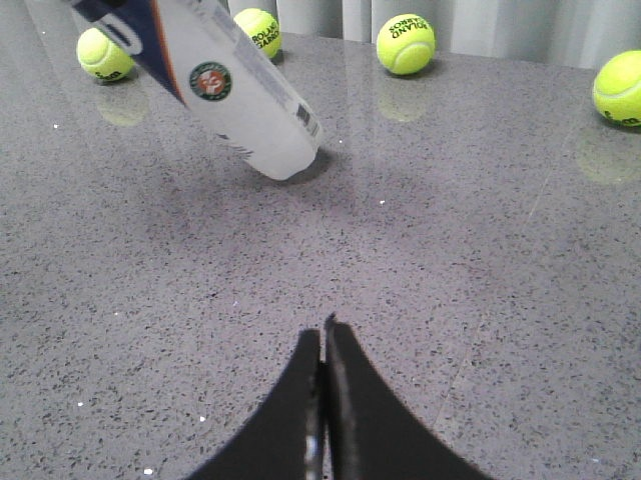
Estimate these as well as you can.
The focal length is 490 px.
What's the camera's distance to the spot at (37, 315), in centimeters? 33.6cm
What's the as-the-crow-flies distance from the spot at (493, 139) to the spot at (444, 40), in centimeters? 25.6cm
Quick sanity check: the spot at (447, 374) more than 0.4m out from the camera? No
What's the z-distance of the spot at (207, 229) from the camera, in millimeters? 395mm
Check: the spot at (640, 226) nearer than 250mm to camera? No
